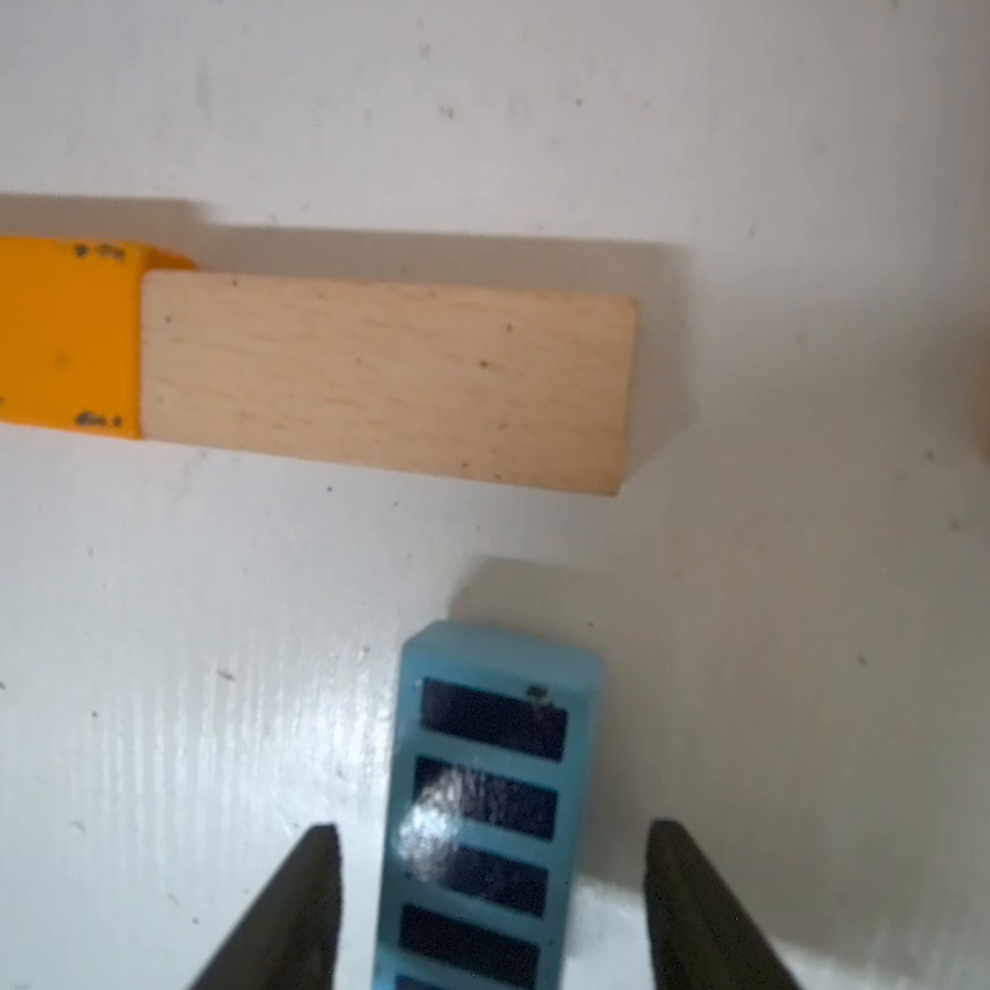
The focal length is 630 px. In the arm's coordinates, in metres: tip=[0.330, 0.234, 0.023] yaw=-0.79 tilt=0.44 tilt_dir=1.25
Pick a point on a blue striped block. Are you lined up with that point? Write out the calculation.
Blue striped block: at (495, 695)
Spot straight below the gripper: (486, 869)
Error right in the image: about 0.003 m
Error up in the image: about 0.028 m
Image right, in the arm's axes = (cos(yaw), sin(yaw)) = (cos(-0.79), sin(-0.79)) = (0.704, -0.710)
Image up, in the arm's axes = (-sin(yaw), cos(yaw)) = (0.710, 0.704)
Move = error right * image right + error up * image up = 0.003 * (0.704, -0.710) + 0.028 * (0.710, 0.704) = (0.022, 0.018) m
Goal = tip + move = (0.330, 0.234) + (0.022, 0.018) = (0.352, 0.252) m
Length of the move = sqrt(0.022^2 + 0.018^2) = 0.028 m
Lined up (within 0.02 m)? 0.028 >= 0.02, so no
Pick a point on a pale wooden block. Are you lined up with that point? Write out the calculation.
Pale wooden block: at (470, 383)
Spot straight below the gripper: (486, 869)
Error right in the image: about -0.002 m
Error up in the image: about 0.068 m
Image right, in the arm's axes = (cos(yaw), sin(yaw)) = (cos(-0.79), sin(-0.79)) = (0.704, -0.710)
Image up, in the arm's axes = (-sin(yaw), cos(yaw)) = (0.710, 0.704)
Move = error right * image right + error up * image up = -0.002 * (0.704, -0.710) + 0.068 * (0.710, 0.704) = (0.047, 0.049) m
Goal = tip + move = (0.330, 0.234) + (0.047, 0.049) = (0.377, 0.283) m
Length of the move = sqrt(0.047^2 + 0.049^2) = 0.068 m
Lined up (within 0.02 m)? 0.068 >= 0.02, so no
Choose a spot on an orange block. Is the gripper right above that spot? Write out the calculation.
Orange block: at (1, 324)
Spot straight below the gripper: (486, 869)
Error right in the image: about -0.082 m
Error up in the image: about 0.078 m
Image right, in the arm's axes = (cos(yaw), sin(yaw)) = (cos(-0.79), sin(-0.79)) = (0.704, -0.710)
Image up, in the arm's axes = (-sin(yaw), cos(yaw)) = (0.710, 0.704)
Move = error right * image right + error up * image up = -0.082 * (0.704, -0.710) + 0.078 * (0.710, 0.704) = (-0.002, 0.113) m
Goal = tip + move = (0.330, 0.234) + (-0.002, 0.113) = (0.328, 0.347) m
Length of the move = sqrt((-0.002)^2 + 0.113^2) = 0.113 m
Lined up (within 0.02 m)? 0.113 >= 0.02, so no
